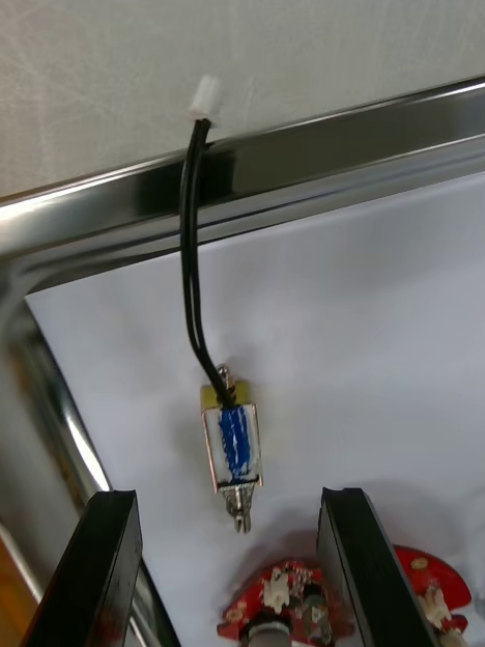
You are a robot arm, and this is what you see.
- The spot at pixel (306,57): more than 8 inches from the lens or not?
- no
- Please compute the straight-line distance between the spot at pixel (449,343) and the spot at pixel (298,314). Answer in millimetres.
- around 52 millimetres
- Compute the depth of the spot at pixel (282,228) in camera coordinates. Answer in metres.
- around 0.114 metres
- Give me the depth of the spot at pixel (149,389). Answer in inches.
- around 4.9 inches
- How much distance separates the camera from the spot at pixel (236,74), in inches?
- around 4.1 inches
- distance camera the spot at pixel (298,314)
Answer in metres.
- around 0.123 metres
